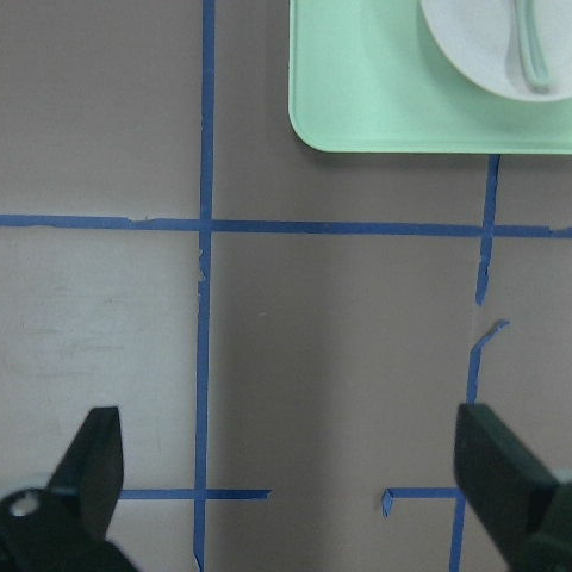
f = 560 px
The end effector reaches the plate at (473, 32) with its fingertips after moving 15.8 centimeters to the right, 17.3 centimeters up and 32.0 centimeters forward.
